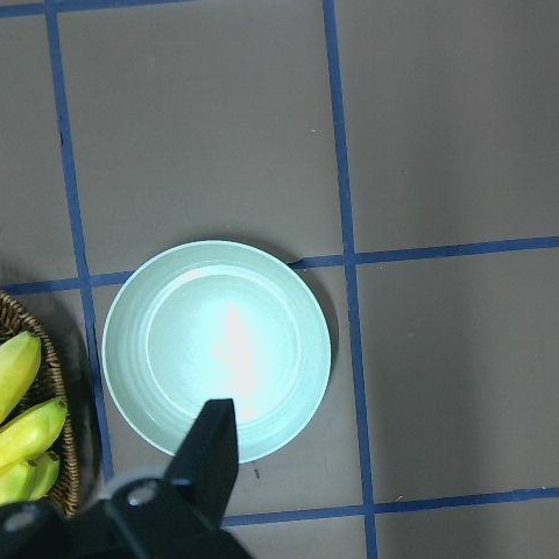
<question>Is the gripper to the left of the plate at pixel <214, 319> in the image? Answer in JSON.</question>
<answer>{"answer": false}</answer>
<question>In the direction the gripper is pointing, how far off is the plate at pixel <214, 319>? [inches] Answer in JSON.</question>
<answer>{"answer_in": 12.5}</answer>
